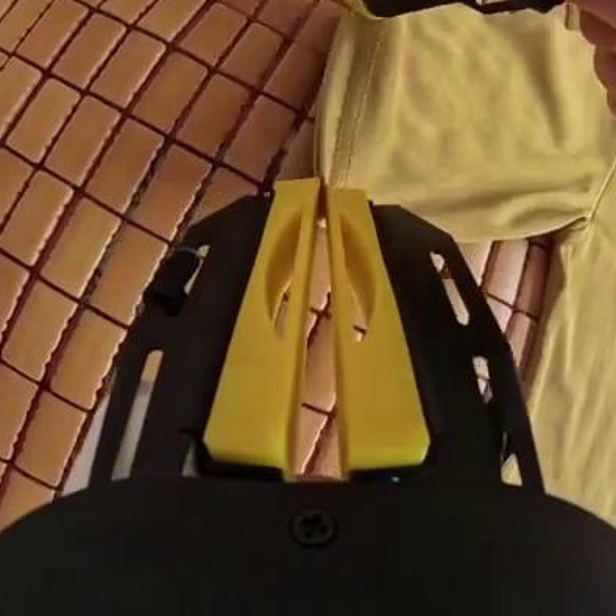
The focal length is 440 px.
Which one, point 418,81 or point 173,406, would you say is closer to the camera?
point 173,406

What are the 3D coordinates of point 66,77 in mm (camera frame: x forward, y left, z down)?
(187, 129, -111)

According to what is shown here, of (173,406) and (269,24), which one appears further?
(269,24)

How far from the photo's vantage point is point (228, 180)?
0.208 meters

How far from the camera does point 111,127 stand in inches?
7.63

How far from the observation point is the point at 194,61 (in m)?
0.203

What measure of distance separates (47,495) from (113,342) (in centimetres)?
8.5

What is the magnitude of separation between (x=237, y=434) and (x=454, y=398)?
0.036 metres

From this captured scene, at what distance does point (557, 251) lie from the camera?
0.850ft

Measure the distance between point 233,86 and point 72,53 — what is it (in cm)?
9.1

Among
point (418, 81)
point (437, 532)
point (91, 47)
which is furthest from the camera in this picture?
point (418, 81)

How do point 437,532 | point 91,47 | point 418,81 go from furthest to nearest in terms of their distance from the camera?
point 418,81
point 91,47
point 437,532

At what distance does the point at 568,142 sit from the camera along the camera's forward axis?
0.872 ft

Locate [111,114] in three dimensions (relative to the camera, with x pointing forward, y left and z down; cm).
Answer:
(19.3, 10.1, -9.1)

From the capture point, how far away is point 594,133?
27.4 centimetres

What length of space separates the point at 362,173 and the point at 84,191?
141 millimetres

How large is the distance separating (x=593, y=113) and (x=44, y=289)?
38.4 cm

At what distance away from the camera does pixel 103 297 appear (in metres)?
0.195

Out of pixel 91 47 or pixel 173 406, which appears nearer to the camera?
pixel 173 406

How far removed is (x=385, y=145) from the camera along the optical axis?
0.738ft

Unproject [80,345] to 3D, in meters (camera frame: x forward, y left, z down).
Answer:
(0.193, 0.104, 0.022)

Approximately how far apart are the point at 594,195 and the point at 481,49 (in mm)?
136

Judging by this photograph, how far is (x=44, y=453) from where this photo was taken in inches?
7.43
